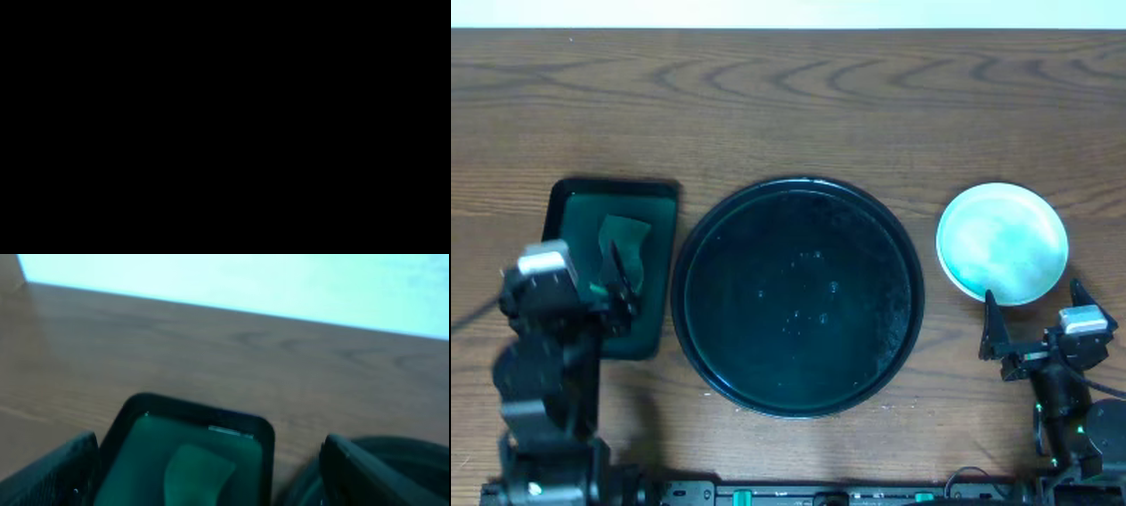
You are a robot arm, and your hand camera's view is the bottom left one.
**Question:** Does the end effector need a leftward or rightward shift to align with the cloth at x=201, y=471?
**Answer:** My answer: left.

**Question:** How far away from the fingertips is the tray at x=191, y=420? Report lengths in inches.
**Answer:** 11.7 in away.

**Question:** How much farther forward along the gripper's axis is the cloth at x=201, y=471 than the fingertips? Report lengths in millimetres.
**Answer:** Roughly 148 mm.

